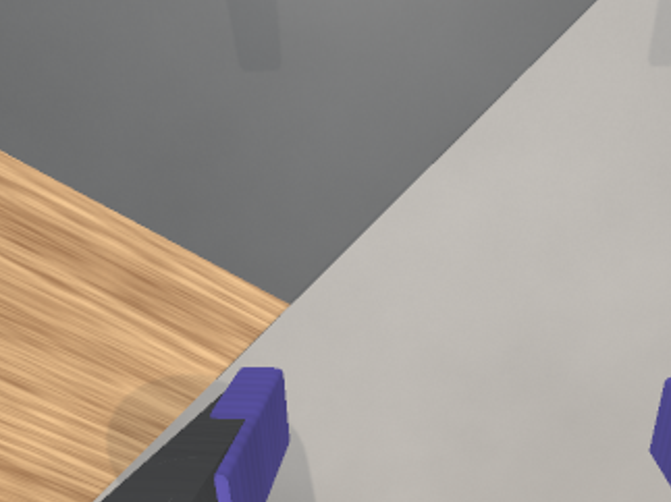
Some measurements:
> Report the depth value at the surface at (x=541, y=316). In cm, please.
approximately 14.0 centimetres
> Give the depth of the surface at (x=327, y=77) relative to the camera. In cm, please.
approximately 13.1 centimetres
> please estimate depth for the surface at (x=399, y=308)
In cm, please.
approximately 14.5 centimetres
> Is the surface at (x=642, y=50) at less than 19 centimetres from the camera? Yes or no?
yes
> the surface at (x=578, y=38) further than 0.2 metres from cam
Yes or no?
no
